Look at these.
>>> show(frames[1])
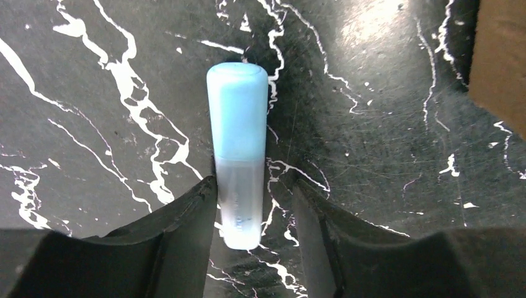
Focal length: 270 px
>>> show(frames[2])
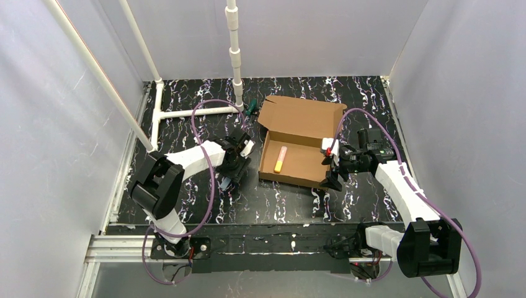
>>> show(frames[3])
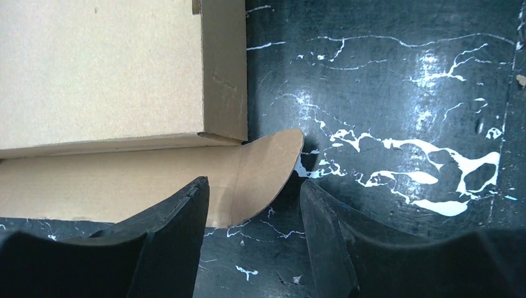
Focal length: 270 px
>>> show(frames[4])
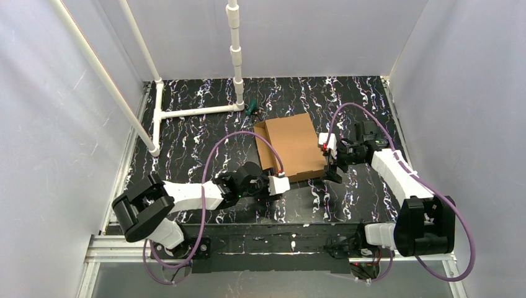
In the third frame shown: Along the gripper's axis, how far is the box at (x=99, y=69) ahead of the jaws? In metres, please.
Approximately 0.052 m
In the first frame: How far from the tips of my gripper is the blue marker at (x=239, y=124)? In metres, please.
Approximately 0.047 m
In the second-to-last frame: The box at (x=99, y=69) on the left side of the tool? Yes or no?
Yes
